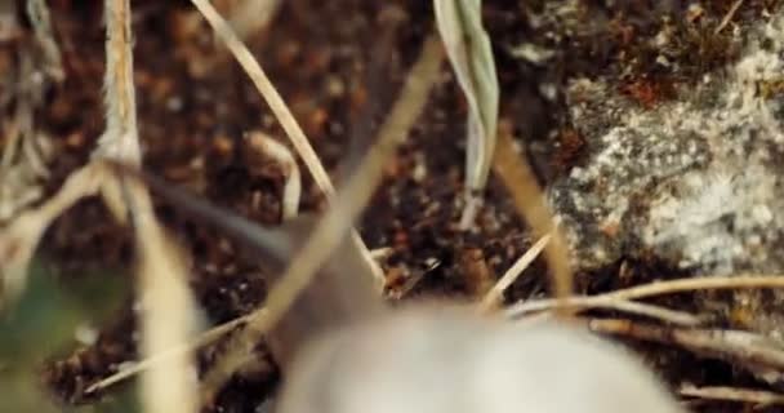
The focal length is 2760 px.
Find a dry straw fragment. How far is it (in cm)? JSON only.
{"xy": [335, 213], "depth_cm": 18.2}
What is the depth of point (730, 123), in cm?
19.5
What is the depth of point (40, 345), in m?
0.165
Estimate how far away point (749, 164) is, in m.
0.194
